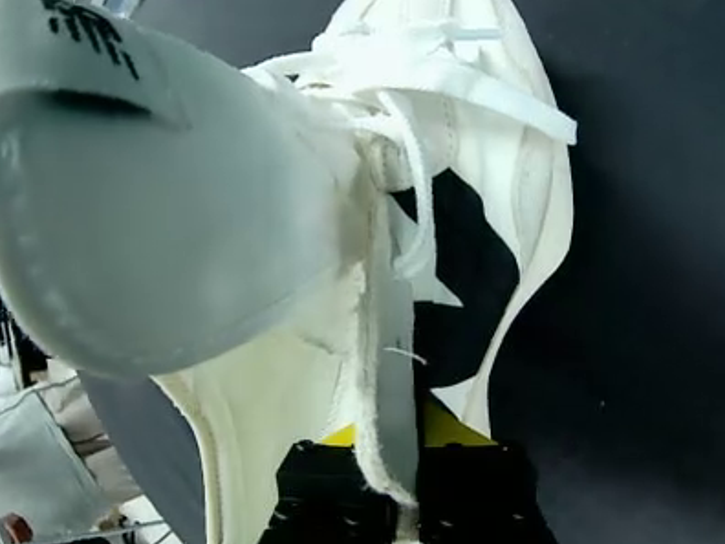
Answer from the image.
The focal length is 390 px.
I'm trying to tell which is farther from the camera, point <97, 398> or point <625, 467>.
Point <97, 398>

Compute the depth of point <608, 66> in camera coordinates. Give it in cm.
15.5 cm

Depth of point <724, 121> from the viewer, in cm?
12.2 cm

